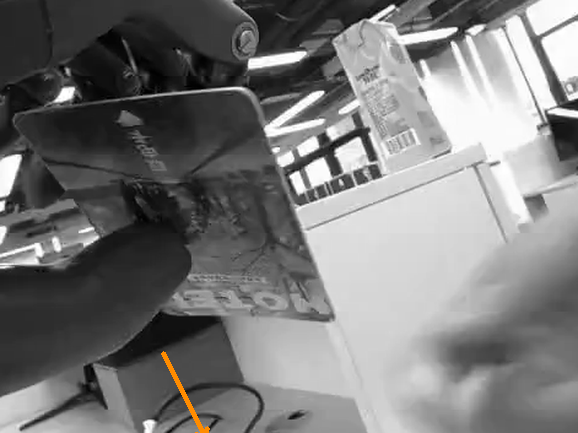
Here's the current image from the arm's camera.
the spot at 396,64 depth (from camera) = 44.9 cm
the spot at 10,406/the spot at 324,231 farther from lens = The spot at 10,406
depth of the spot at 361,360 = 38.6 cm
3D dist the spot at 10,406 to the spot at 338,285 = 129.9 cm
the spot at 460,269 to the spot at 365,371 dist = 11.8 cm
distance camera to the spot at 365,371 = 38.6 cm
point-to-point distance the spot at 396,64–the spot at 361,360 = 24.1 cm
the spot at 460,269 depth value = 43.7 cm
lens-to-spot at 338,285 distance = 38.9 cm
